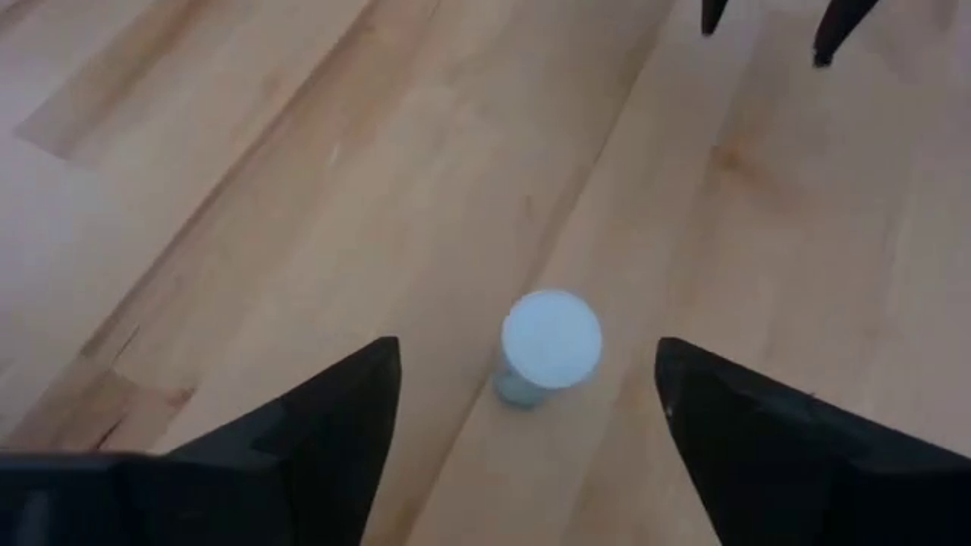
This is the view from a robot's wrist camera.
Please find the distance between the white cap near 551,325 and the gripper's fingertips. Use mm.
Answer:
33 millimeters.
